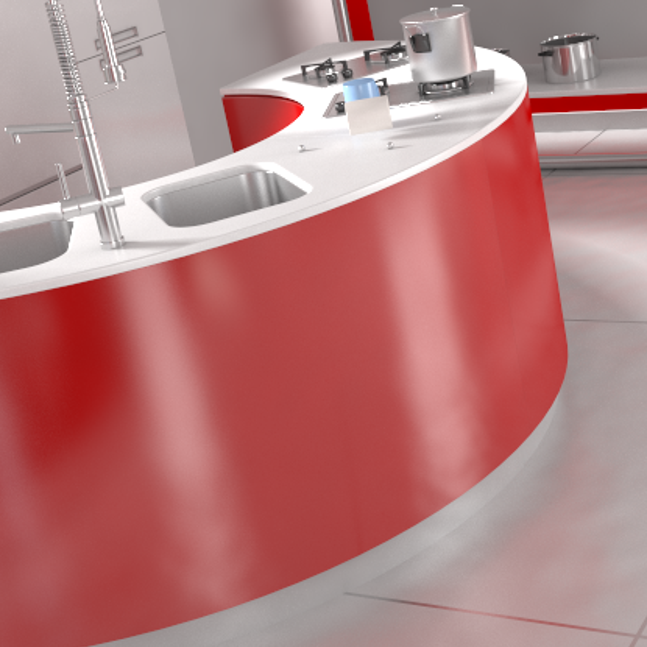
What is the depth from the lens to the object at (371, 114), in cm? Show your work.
Edge pixels: (347, 119), (390, 111)
Physical size across the line of sight ≈ 10.3 cm
Size in pixels = √((390 - 347)² + (119 - 111)²) = 44 px
Focal length ≈ 1380 px
Distance = focal length · physical size / size in pixels = 1380 · 10.3 / 44 = 323.0 cm
